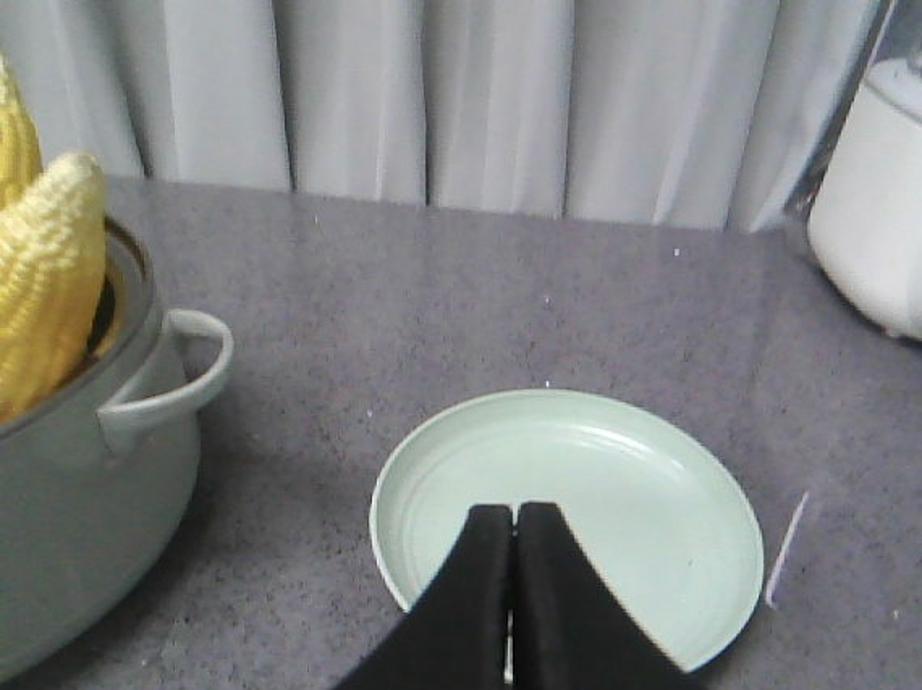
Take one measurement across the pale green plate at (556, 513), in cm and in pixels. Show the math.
True size: about 20.1 cm
Edge pixels: (379, 475), (763, 559)
Size in pixels = sqrt((763 - 379)^2 + (559 - 475)^2) = 393 px
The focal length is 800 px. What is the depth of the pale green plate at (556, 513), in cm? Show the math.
Distance = focal length * true size / size in pixels = 800 * 20.1 / 393 = 40.9 cm
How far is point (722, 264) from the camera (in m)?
0.712
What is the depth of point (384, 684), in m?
0.072
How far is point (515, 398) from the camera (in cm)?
49.2
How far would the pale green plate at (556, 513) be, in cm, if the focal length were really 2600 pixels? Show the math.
Distance = focal length * true size / size in pixels = 2600 * 20.1 / 393 = 133.0 cm
